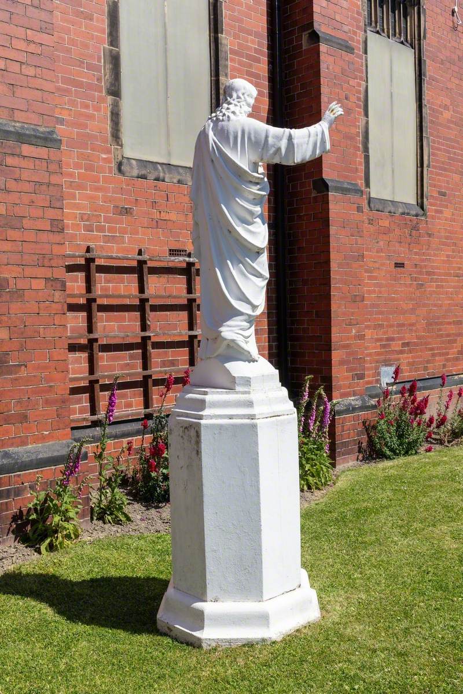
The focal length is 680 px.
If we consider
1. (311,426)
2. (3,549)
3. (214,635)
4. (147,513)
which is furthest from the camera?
(311,426)

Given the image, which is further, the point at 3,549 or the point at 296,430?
the point at 3,549

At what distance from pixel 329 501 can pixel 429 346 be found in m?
4.96

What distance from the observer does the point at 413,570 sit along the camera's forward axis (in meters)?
5.01

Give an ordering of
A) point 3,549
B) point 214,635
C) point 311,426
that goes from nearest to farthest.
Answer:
point 214,635
point 3,549
point 311,426

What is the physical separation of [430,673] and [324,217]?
5.81 metres

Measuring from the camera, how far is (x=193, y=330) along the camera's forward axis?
7758 mm

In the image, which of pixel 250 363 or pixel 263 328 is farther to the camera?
pixel 263 328

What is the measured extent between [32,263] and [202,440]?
8.28 feet

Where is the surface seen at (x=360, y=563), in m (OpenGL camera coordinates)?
(0.99, -1.66, -5.21)

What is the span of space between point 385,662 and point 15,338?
11.9 ft

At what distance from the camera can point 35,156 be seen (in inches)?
220

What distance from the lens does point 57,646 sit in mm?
3951

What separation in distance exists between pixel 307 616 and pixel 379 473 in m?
3.84

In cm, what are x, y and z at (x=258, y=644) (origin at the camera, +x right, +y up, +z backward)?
(16, -171, -390)

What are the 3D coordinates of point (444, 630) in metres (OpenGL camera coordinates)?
(1.27, -1.69, -4.05)

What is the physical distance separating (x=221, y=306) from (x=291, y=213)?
4.92 m

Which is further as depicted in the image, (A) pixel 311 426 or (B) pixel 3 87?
(A) pixel 311 426

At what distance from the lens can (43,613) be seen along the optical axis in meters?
4.38

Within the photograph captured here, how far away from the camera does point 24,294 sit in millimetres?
5527

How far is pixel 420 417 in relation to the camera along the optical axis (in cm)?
941

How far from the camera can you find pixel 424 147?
35.7 feet

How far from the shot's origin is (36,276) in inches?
221
